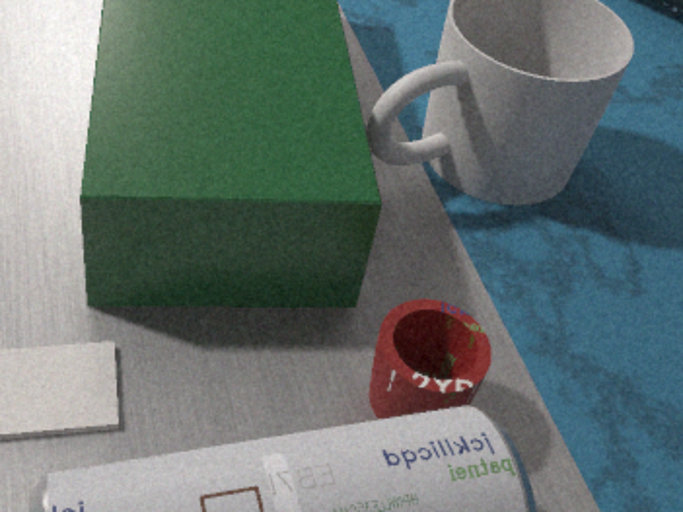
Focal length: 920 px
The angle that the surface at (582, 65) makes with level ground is 87 deg.
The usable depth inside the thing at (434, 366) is 0.03 m.
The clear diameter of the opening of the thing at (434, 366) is 0.03 m.
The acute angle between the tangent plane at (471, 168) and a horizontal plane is 87 deg.
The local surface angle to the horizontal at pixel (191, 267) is 90 deg.
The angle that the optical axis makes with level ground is 47 deg.
